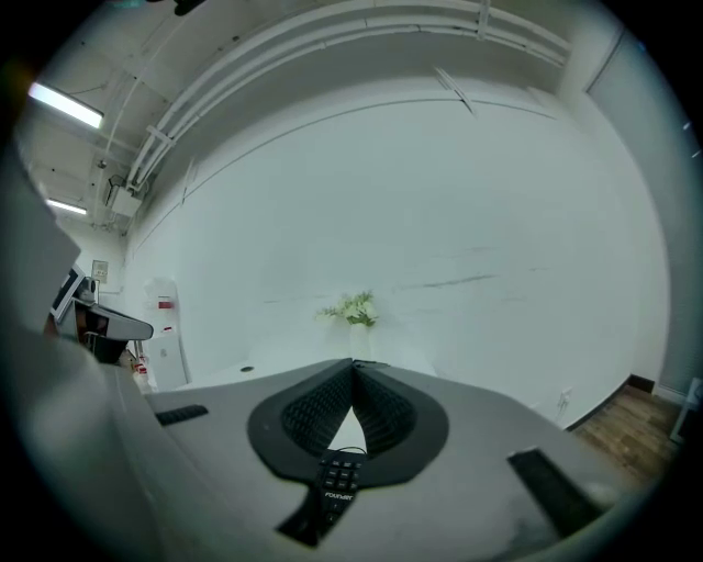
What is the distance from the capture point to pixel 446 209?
62.5cm

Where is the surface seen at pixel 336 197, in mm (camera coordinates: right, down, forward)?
(-71, -397, 753)

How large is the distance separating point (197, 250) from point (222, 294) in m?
0.537

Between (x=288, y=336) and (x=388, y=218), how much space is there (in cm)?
70.5

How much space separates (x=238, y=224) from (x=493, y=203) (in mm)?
1393

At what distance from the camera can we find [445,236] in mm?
618

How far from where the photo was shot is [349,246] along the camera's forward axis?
710 mm

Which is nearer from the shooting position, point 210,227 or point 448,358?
point 448,358

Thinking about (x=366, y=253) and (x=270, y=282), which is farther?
(x=270, y=282)

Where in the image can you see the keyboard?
[336, 483]

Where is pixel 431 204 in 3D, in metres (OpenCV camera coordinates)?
(0.345, -0.322, 0.643)

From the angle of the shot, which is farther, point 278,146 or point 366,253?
point 278,146

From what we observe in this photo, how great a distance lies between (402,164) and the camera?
0.691 m

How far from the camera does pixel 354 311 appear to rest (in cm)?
56.1

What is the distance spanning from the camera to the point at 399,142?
0.708 m

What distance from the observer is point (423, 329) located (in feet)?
1.980

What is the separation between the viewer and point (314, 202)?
780mm

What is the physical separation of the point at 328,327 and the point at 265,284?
40.7cm
